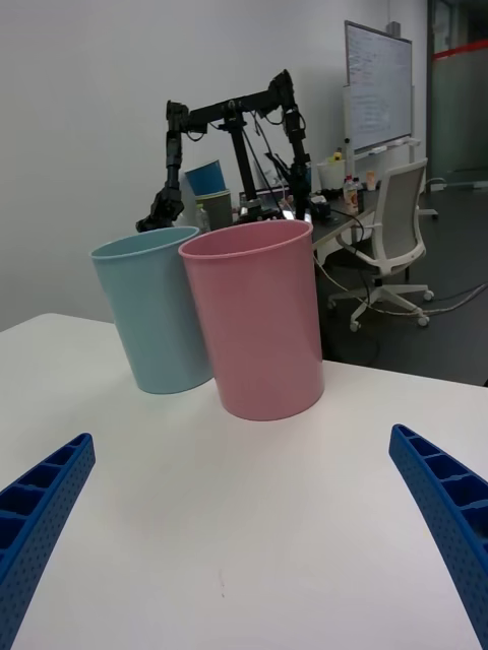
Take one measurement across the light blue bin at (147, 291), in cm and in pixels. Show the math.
Real size: about 26.8 cm
Edges: (142, 234), (188, 388)
Size in the image = sqrt((188 - 142)^2 + (388 - 234)^2) = 161 px
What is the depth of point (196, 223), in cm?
223.2
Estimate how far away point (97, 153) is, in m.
1.758
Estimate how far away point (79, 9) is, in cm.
162.6
